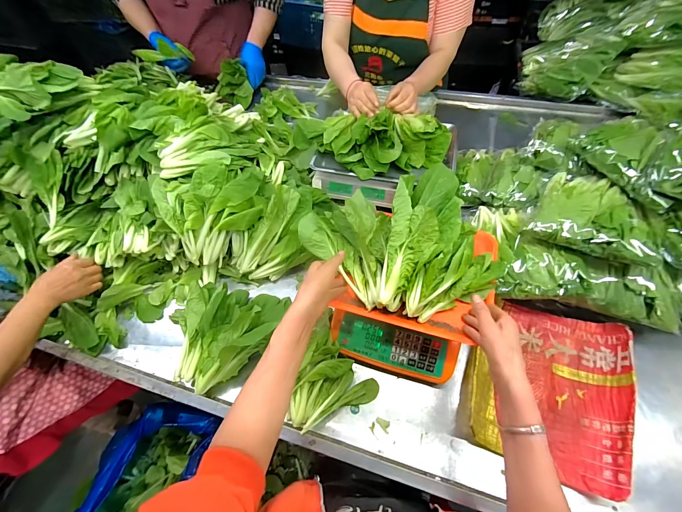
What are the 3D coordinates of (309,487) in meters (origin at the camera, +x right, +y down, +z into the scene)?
(-0.042, 0.309, 0.411)

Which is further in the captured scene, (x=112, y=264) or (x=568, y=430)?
(x=112, y=264)

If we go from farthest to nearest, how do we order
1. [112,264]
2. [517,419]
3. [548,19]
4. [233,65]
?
1. [548,19]
2. [233,65]
3. [112,264]
4. [517,419]

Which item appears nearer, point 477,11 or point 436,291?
point 436,291

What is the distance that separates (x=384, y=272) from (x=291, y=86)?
3.126 ft

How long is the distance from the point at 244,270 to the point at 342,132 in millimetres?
394

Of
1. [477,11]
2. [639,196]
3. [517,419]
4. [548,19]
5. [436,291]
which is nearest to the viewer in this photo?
[517,419]

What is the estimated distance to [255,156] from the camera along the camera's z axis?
2.391 feet

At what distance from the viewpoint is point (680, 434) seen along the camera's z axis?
496mm

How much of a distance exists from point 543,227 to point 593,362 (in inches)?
10.16

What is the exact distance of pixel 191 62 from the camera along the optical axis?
106.8 cm

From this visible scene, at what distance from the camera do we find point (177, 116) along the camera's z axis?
2.354 ft

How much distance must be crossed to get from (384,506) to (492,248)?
0.442 meters

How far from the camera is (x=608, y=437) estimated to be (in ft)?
1.583

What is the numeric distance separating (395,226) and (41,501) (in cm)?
168.5

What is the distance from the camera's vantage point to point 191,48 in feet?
3.432

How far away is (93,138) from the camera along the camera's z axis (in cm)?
69.8

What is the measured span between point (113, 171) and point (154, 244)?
21.2 centimetres

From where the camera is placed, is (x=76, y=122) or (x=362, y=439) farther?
(x=76, y=122)

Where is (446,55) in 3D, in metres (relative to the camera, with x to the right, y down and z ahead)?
(0.307, -0.580, 0.895)

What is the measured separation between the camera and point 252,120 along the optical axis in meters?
0.827

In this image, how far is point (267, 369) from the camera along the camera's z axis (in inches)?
15.18

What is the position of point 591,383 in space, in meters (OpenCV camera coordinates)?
(0.435, 0.221, 0.536)
